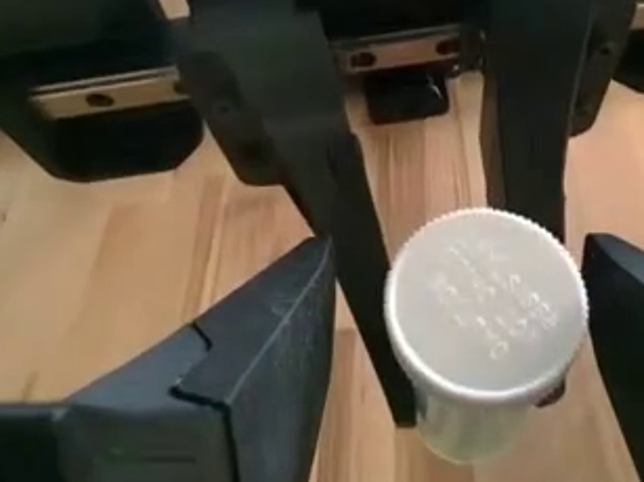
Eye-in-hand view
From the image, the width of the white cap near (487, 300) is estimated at 2.6 cm.
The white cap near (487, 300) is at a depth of 8.6 cm.
